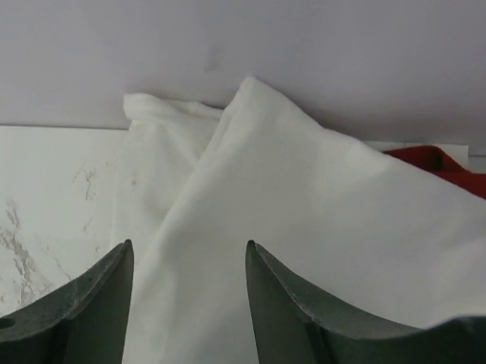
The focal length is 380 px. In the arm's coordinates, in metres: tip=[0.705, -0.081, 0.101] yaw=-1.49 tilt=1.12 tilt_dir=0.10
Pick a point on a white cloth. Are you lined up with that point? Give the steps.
White cloth: at (392, 238)
Going straight down, the gripper lands at: (193, 262)
Offset right in the picture ≈ 0.096 m
Offset up in the picture ≈ 0.009 m
Picture right, in the arm's axes = (cos(yaw), sin(yaw)) = (cos(-1.49), sin(-1.49)) = (0.081, -0.997)
Picture up, in the arm's axes = (-sin(yaw), cos(yaw)) = (0.997, 0.081)
Move = offset right · picture right + offset up · picture up = 0.096 · (0.081, -0.997) + 0.009 · (0.997, 0.081) = (0.017, -0.095) m
Target = tip + move = (0.705, -0.081) + (0.017, -0.095) = (0.722, -0.176) m
Distance to move = √(0.017² + (-0.095)²) = 0.097 m
Lined up (within 0.02 m)? 0.097 ≥ 0.02, so no
